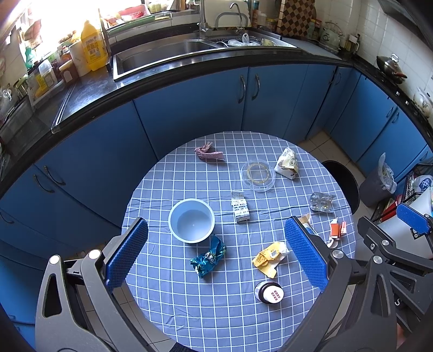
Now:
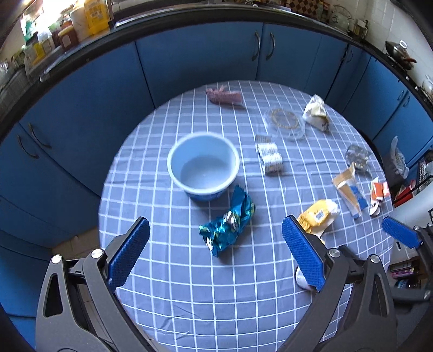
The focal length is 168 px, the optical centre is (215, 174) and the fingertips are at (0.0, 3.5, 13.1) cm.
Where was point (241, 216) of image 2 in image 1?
[216, 254]
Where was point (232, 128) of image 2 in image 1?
[214, 183]
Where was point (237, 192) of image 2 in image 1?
[214, 238]
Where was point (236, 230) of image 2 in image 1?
[213, 262]
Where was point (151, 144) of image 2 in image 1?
[154, 198]
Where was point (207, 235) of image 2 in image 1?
[195, 264]
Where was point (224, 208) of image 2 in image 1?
[207, 247]
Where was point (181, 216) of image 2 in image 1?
[178, 251]
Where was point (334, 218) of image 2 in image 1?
[285, 255]
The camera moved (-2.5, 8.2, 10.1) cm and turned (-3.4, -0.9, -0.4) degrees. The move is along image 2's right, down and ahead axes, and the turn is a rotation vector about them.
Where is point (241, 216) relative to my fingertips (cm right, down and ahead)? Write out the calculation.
Same point in image 1: (216, 254)
Lens distortion: too large to triangulate
Depth ≈ 19.2 cm
Right of the camera = (x − centre x) × depth / focal length = (241 − 215) × 19.2 / 168 = 3.0 cm
Down from the camera = (y − centre y) × depth / focal length = (216 − 174) × 19.2 / 168 = 4.8 cm
From the fingertips = (right, down, depth) − fingertips = (3.0, 4.8, 19.2) − (0.0, 3.5, 13.1) = (3.0, 1.3, 6.1) cm
Between the fingers? no
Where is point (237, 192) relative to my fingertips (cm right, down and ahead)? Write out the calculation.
Same point in image 1: (214, 238)
Lens distortion: too large to triangulate
Depth ≈ 20.4 cm
Right of the camera = (x − centre x) × depth / focal length = (237 − 215) × 20.4 / 168 = 2.7 cm
Down from the camera = (y − centre y) × depth / focal length = (192 − 174) × 20.4 / 168 = 2.2 cm
From the fingertips = (right, down, depth) − fingertips = (2.7, 2.2, 20.4) − (0.0, 3.5, 13.1) = (2.7, -1.3, 7.3) cm
Between the fingers? no
